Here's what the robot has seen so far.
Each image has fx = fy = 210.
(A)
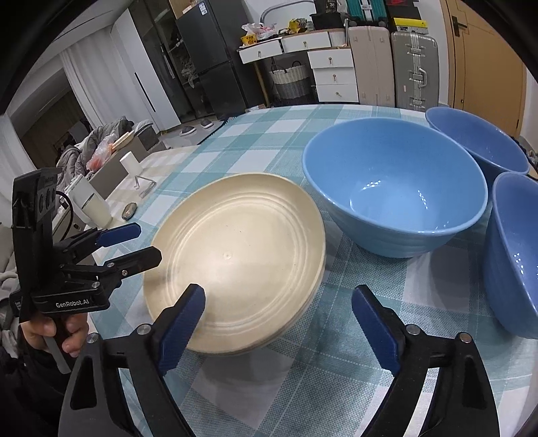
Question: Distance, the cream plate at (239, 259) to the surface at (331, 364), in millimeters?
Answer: 141 mm

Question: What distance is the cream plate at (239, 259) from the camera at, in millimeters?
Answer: 215 mm

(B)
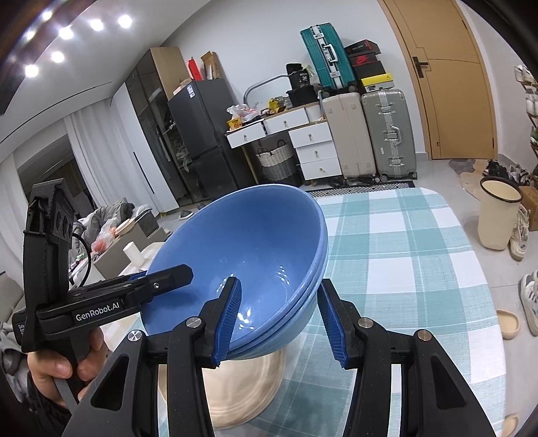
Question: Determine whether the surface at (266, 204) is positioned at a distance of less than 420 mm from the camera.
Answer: yes

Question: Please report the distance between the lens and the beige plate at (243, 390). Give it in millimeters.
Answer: 219 mm

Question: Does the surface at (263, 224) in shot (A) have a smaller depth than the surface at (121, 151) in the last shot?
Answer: yes

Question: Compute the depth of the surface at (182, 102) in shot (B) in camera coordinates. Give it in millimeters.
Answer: 1954 mm

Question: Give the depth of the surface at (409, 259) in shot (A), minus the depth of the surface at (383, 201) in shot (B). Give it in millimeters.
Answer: -313 mm

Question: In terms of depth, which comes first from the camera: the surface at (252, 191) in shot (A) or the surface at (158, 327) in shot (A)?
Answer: the surface at (158, 327) in shot (A)

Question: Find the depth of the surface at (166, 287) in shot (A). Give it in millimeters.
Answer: 196 mm

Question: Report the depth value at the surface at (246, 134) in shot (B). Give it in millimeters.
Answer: 1954 mm

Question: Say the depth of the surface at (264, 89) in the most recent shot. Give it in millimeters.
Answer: 2014 mm

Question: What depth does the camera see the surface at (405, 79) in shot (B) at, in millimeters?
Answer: 1424 mm

